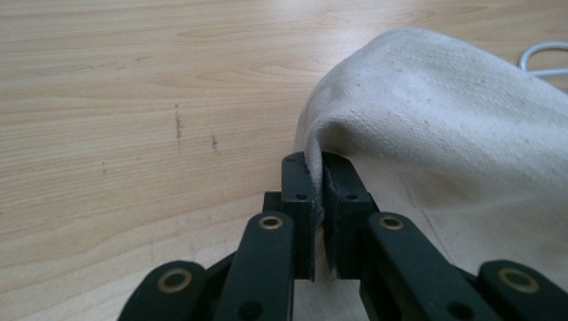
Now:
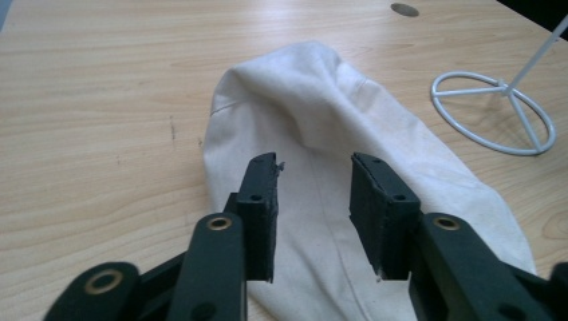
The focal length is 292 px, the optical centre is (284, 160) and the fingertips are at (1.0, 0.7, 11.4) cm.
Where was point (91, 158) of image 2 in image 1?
[68, 165]
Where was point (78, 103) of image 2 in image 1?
[56, 86]
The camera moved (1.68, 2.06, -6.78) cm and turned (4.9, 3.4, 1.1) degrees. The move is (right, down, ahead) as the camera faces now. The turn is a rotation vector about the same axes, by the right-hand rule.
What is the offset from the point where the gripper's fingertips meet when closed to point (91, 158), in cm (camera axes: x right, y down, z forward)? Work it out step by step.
In image 1: (68, 165)
Lens distortion: small
Corrected for the turn = (68, 165) rotated by (-4.9, -3.4, -1.1) degrees = (39, 195)
Shift in x = 39 - 91 = -52 px
Pixels from centre = 39 - 284 = -245 px
Depth = (focal length * move right - pixels from centre * move ahead) / shift = (292 * 1.68 - (-245) * (-6.78)) / (-52) = (490.56 - 1661.1) / (-52) = -1170.54 / (-52) = 22.5 cm
Right of the camera = (x - centre x) * depth / focal length = (91 - 284) * 22.5 / 292 = -14.9 cm
Down from the camera = (y - centre y) * depth / focal length = (158 - 160) * 22.5 / 292 = -0.2 cm
From the fingertips = (right, down, depth) - fingertips = (-14.9, -0.2, 22.5) - (1.0, 0.7, 11.4) = (-15.9, -0.9, 11.1) cm
Between the fingers? no
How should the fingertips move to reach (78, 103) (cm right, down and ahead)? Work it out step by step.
In image 1: (56, 86)
Lens distortion: small
Corrected for the turn = (56, 86) rotated by (-4.9, -3.4, -1.1) degrees = (30, 114)
Shift in x = 30 - 78 = -48 px
Pixels from centre = 30 - 284 = -254 px
Depth = (focal length * move right - pixels from centre * move ahead) / shift = (292 * 1.68 - (-254) * (-6.78)) / (-48) = (490.56 - 1722.12) / (-48) = -1231.56 / (-48) = 25.7 cm
Right of the camera ≈ -18.4 cm
Down from the camera ≈ -5.1 cm
From the fingertips = (right, down, depth) - fingertips = (-18.4, -5.1, 25.7) - (1.0, 0.7, 11.4) = (-19.4, -5.8, 14.3) cm
Between the fingers? no
